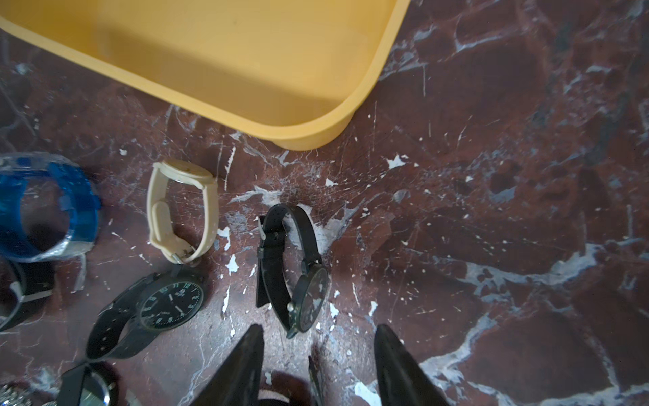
In terms of distance from the camera, does point column 281, row 358 exceed the black watch at column 309, row 302?
Yes.

Who's farther from the camera here, point column 58, row 267 or point column 151, row 203?
Point column 58, row 267 is deeper.

Could you estimate how far point column 203, row 134 is from the camera?
I'd estimate 18.3 centimeters.

What depth would a depth sensor at the camera report for point column 509, row 250?
15.8 centimeters or so.

From this vantage point, how far off is point column 507, row 66?
16.4 centimeters, roughly.

What's the distance from my viewpoint to point column 124, row 367?
It's 18.1 centimeters away.

